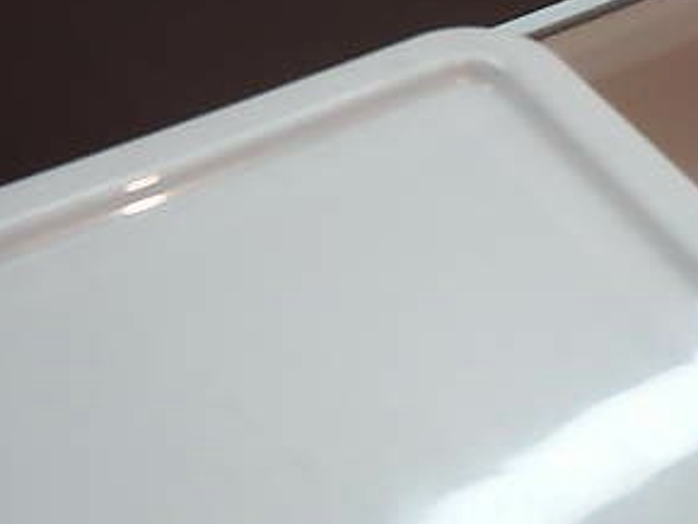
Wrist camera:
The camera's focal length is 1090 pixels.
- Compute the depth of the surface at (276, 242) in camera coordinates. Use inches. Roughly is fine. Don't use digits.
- Six inches
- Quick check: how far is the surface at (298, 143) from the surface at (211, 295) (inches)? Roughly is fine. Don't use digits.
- One inch
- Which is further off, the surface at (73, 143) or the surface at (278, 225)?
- The surface at (73, 143)
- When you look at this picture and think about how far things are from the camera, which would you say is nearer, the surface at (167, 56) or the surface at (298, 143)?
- The surface at (298, 143)
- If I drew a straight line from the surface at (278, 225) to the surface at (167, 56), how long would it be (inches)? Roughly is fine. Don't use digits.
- Eight inches
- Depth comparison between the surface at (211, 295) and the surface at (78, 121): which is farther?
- The surface at (78, 121)
